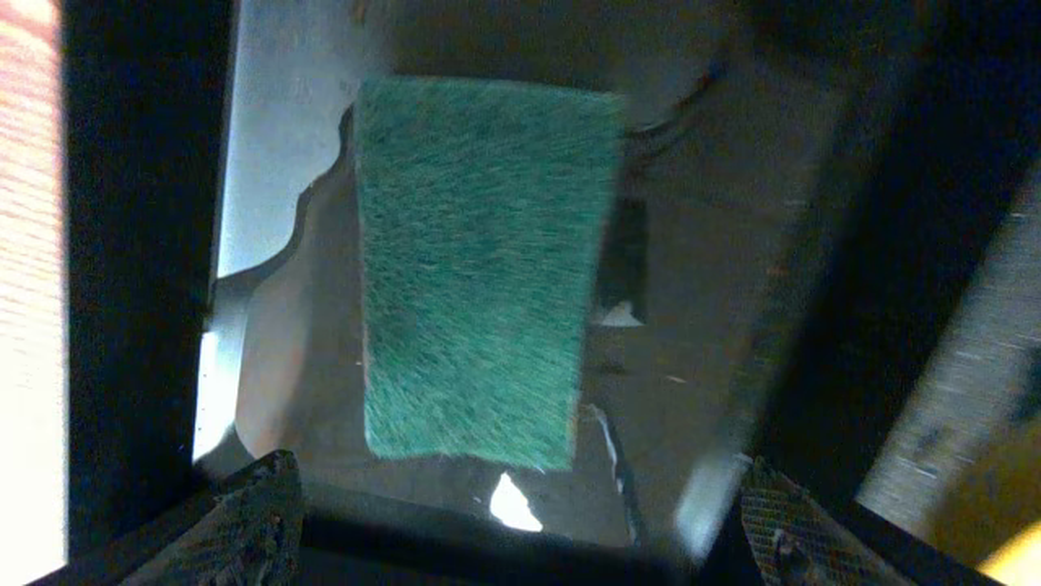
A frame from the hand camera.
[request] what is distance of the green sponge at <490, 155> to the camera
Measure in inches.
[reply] The camera is 4.4 in from the green sponge at <490, 155>.
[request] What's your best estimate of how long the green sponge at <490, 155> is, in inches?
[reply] About 3.4 in, I think.
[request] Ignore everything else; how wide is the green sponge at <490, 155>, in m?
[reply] Best guess: 0.051 m.
